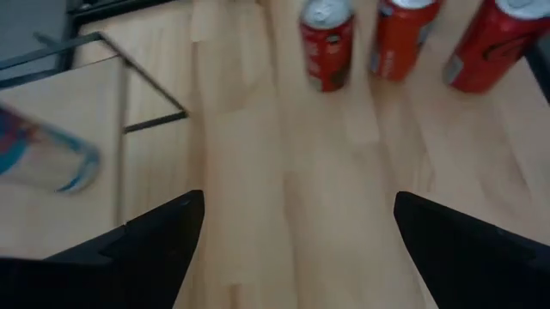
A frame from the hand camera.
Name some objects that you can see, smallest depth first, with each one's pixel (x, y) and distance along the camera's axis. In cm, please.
blue and white can: [47, 157]; 21.0 cm
red soda can: [501, 32]; 26.7 cm
red soda can: [326, 27]; 28.9 cm
red soda can: [403, 27]; 29.6 cm

